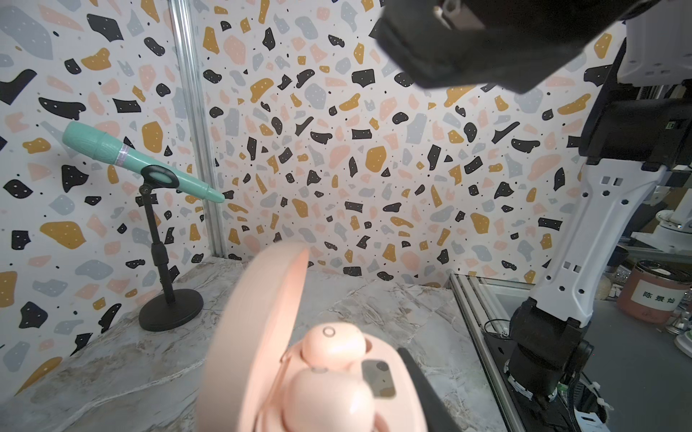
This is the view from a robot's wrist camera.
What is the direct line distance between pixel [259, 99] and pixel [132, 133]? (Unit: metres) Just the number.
0.291
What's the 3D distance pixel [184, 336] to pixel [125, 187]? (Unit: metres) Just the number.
0.315
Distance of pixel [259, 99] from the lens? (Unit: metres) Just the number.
0.641
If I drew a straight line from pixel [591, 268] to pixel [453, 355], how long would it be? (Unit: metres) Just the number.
0.254
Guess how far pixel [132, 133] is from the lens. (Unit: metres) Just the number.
0.508
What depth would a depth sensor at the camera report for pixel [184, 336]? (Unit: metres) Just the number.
0.466
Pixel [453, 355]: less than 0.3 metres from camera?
Nope
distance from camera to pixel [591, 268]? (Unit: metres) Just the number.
0.303
